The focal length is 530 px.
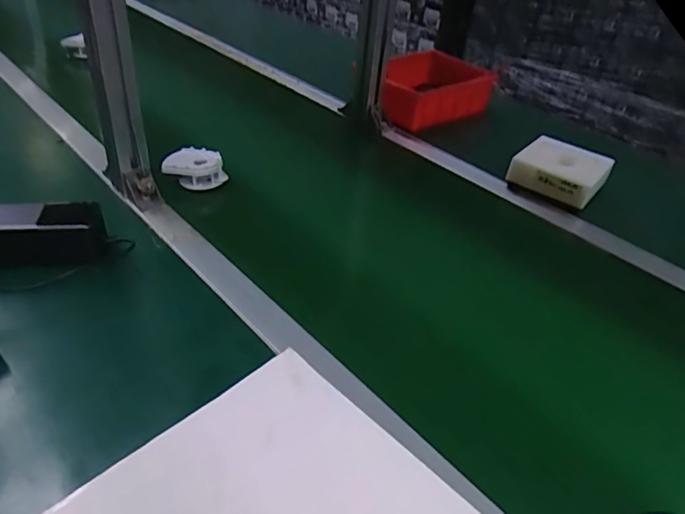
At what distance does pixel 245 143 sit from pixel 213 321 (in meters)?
0.66

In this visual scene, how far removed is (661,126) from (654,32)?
0.32 metres

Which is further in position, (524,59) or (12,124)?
(524,59)

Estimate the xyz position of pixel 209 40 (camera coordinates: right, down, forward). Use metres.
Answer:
(-0.304, -0.495, 1.198)

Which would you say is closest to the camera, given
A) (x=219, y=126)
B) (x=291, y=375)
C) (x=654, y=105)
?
(x=291, y=375)

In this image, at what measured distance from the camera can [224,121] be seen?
1.09 meters

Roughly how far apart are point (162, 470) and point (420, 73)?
976 mm

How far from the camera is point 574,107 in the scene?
6.640 ft

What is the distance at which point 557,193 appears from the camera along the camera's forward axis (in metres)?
0.76

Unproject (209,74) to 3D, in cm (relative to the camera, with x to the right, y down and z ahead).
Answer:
(-29.4, -40.1, 115.2)

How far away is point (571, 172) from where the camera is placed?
2.547 feet

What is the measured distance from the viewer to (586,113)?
2.00 m

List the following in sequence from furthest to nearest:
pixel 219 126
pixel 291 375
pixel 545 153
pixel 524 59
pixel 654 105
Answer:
1. pixel 524 59
2. pixel 654 105
3. pixel 219 126
4. pixel 545 153
5. pixel 291 375

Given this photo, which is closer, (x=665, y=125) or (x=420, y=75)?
(x=420, y=75)

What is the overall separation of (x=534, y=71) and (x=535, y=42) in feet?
0.35

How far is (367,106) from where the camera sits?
0.93 metres

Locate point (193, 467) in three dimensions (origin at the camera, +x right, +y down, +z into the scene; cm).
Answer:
(-11.4, 16.0, 40.1)

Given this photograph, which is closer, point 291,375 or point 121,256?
point 291,375

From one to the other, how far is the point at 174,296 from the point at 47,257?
0.15 meters

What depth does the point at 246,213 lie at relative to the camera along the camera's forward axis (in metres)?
0.78

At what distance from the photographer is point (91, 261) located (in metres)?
0.56

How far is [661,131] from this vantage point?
1.90 m

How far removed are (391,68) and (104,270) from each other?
2.569 feet
